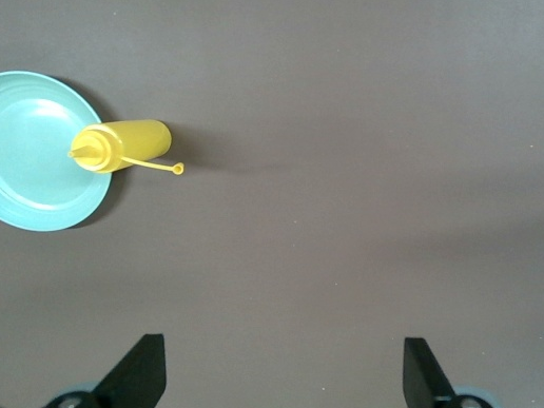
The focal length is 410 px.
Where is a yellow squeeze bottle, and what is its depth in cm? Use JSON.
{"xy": [121, 142], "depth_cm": 39.0}
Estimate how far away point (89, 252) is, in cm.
55.8
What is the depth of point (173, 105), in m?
0.51
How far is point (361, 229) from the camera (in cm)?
55.0
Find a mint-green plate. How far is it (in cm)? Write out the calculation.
Pixel: (22, 154)
Edge pixels: (43, 75), (43, 230)
Apparent size = 230 − 75 = 155 px
Real size ≈ 19.5 cm
Depth = focal length × real size / apparent size = 410 × 19.5 / 155 = 51.6 cm
